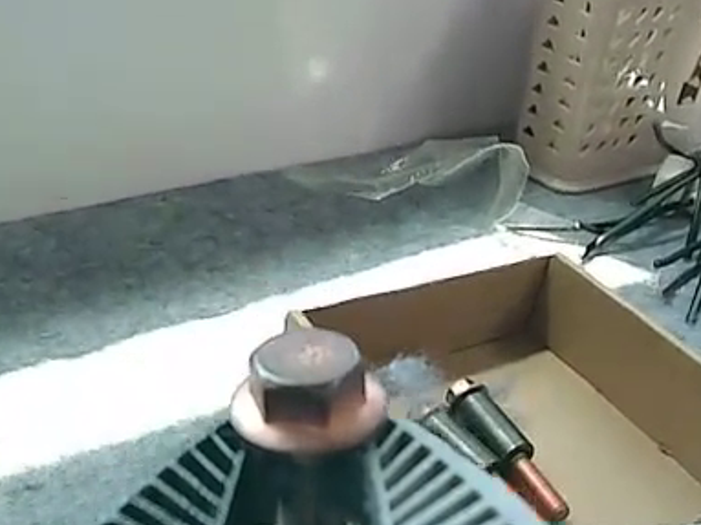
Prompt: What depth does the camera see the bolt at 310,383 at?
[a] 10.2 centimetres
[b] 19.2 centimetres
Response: a

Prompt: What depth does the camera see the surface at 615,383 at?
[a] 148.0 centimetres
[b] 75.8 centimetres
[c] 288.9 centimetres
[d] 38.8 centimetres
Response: d

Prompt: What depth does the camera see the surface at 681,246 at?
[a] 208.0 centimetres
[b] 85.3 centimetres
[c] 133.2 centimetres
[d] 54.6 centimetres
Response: d

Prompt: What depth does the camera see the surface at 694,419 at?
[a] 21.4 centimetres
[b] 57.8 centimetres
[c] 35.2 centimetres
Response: c

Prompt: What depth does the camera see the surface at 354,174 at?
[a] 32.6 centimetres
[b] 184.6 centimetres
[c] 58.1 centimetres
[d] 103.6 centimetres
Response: c

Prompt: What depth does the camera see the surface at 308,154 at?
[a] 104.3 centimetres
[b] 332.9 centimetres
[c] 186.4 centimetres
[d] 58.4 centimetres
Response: d

